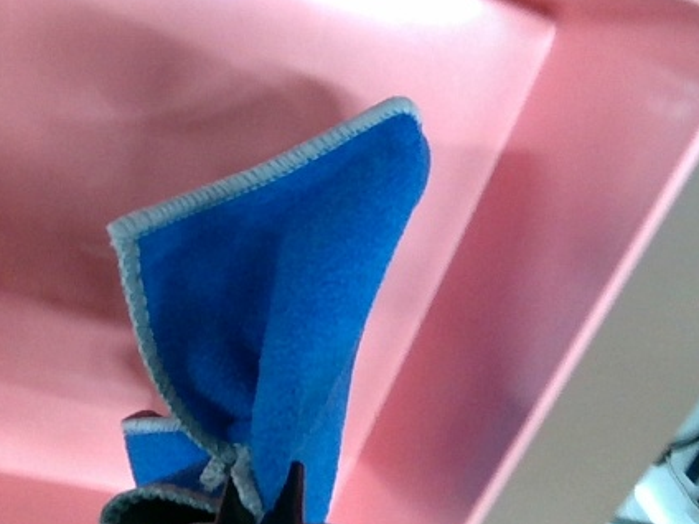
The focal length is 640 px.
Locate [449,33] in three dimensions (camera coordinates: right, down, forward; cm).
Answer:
(4.1, -9.6, 26.9)

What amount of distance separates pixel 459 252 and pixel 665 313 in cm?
12.9

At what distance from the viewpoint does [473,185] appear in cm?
30.1

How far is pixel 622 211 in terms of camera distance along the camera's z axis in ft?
0.70

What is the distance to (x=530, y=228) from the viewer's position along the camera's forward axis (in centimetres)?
26.1

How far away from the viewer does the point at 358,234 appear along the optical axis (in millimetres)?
159

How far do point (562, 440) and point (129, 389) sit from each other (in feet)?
0.82

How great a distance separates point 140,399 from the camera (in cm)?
32.4

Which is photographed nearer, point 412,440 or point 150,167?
point 150,167

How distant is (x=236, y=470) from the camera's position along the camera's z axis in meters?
0.14

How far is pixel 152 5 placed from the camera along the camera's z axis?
24.4 cm

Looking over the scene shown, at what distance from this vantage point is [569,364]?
0.720 ft

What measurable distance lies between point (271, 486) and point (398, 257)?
18.6cm

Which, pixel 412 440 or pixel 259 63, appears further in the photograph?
pixel 412 440

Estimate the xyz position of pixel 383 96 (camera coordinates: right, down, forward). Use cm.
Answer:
(1.4, -7.1, 27.6)

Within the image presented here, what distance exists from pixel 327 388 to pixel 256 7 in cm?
16.7

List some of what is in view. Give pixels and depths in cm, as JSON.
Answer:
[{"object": "cloth", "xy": [276, 310], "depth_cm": 14.7}]
